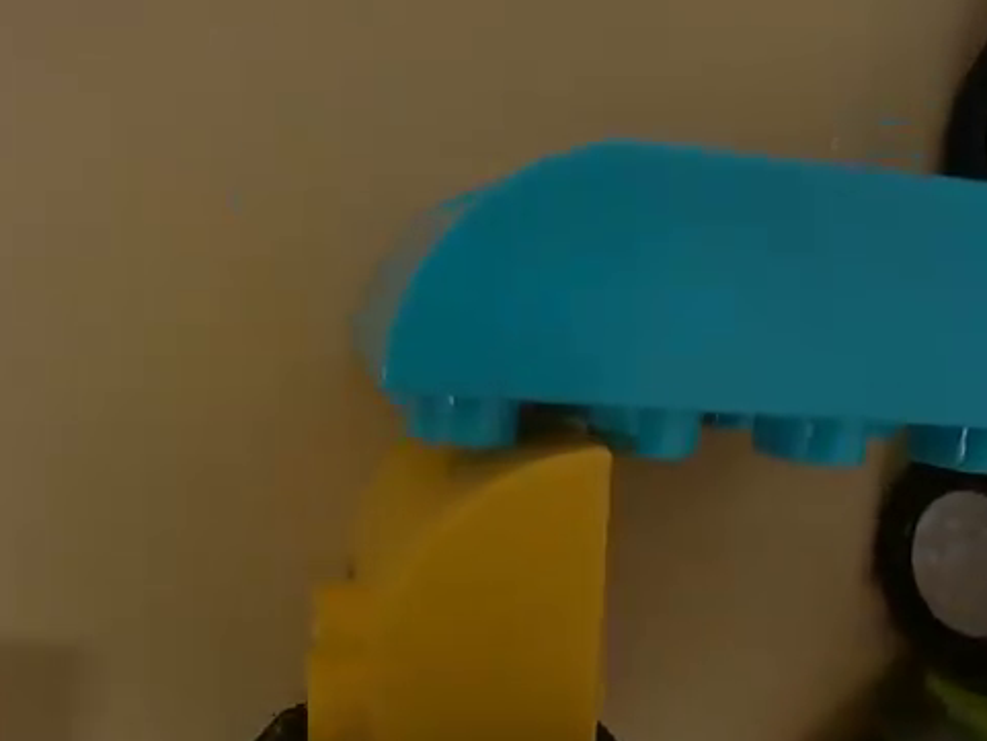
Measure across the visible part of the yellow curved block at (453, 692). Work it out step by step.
Actual span ≈ 2.6 cm
Edge pixels: (310, 686), (599, 700)
Span in pixels = √((599 - 310)² + (700 - 686)²) = 289 px
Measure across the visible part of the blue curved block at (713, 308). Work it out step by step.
Actual span ≈ 2.1 cm
Edge pixels: (707, 412), (723, 152)
Span in pixels = √((723 - 707)² + (412 - 152)²) = 260 px
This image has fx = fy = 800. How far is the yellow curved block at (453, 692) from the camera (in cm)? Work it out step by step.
Distance = focal length · actual span / span in pixels = 800 · 2.6 / 289 = 7.2 cm
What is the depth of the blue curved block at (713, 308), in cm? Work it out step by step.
Distance = focal length · actual span / span in pixels = 800 · 2.1 / 260 = 6.5 cm
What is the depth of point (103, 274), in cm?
8.7
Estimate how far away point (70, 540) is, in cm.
9.3
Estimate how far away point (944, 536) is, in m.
0.097
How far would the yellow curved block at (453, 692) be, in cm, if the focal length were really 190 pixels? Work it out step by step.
Distance = focal length · actual span / span in pixels = 190 · 2.6 / 289 = 1.7 cm
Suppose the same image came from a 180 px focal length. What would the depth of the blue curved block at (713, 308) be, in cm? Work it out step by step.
Distance = focal length · actual span / span in pixels = 180 · 2.1 / 260 = 1.5 cm
